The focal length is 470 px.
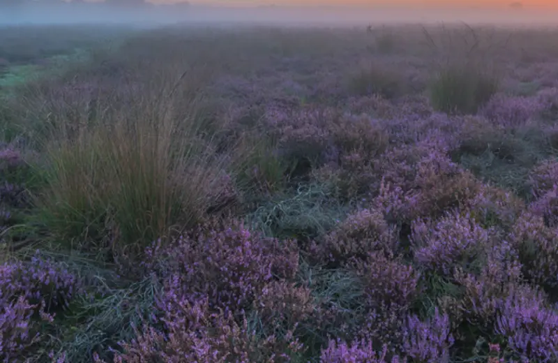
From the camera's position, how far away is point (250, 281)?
8.92 feet

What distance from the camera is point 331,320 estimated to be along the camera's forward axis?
2.66 metres

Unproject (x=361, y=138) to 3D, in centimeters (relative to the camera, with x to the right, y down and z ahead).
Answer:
(99, -51, 559)

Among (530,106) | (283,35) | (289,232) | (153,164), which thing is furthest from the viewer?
(283,35)

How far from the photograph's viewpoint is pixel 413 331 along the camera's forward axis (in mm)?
2367

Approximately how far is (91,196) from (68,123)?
0.67 m

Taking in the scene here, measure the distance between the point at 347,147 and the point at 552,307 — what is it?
3291mm

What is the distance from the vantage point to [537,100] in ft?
28.6

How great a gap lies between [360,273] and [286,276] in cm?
46

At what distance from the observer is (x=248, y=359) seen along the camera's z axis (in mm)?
2055

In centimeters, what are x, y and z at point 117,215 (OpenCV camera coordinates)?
(-110, 23, 319)

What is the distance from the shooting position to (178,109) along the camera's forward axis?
5156 mm

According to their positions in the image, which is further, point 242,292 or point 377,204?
point 377,204

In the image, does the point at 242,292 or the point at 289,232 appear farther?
the point at 289,232

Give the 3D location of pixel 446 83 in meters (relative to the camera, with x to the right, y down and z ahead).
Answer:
(2.99, -1.74, 8.33)

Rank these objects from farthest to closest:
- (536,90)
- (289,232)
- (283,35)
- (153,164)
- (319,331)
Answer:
(283,35) → (536,90) → (289,232) → (153,164) → (319,331)

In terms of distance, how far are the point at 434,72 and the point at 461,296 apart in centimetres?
722

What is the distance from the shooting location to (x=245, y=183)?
4613 mm

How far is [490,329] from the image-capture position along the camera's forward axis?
2.48 m

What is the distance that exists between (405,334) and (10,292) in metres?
2.12

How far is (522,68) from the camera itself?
52.6 ft

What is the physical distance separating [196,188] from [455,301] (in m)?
1.94

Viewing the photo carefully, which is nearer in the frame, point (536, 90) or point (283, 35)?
point (536, 90)
